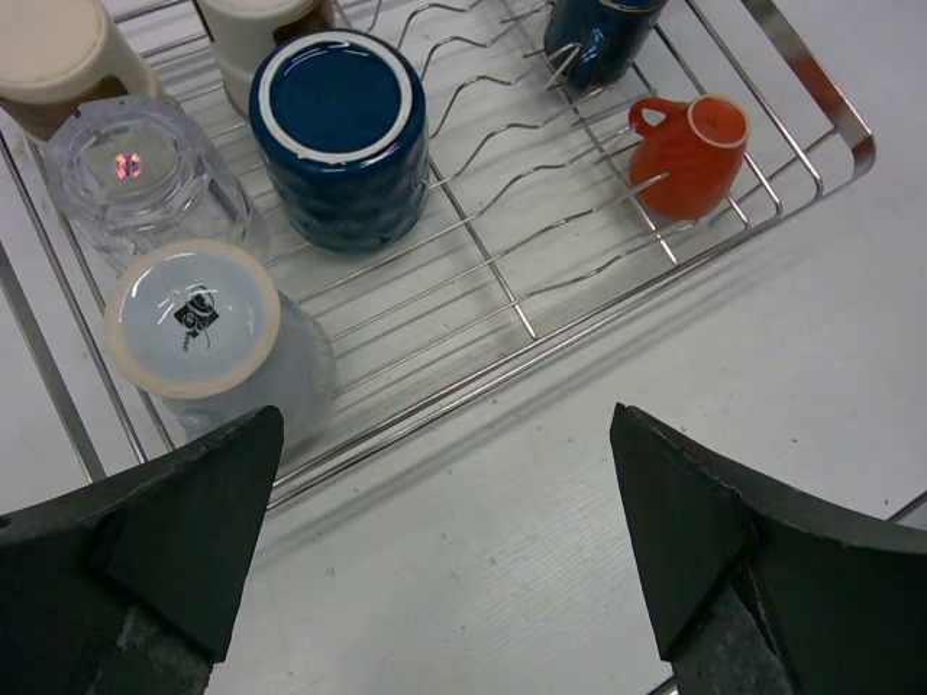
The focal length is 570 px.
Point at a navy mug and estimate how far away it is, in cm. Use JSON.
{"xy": [336, 131], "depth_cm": 25.6}
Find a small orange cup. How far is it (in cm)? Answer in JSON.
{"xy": [693, 151], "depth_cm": 32.1}
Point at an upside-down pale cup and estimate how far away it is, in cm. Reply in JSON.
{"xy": [197, 322], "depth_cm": 22.4}
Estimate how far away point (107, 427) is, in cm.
31.7
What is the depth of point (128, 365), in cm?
20.9
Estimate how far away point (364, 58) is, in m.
0.264
